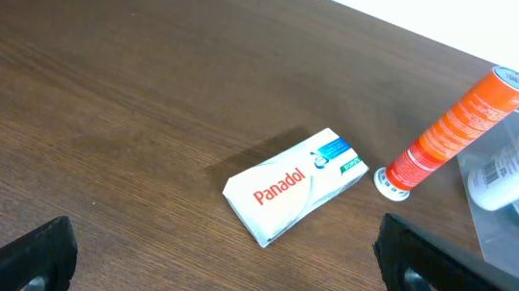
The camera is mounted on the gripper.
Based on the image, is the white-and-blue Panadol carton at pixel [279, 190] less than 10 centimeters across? Yes
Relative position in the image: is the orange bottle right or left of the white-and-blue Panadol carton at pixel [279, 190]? right
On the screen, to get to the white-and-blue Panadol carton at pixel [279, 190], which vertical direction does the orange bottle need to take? down
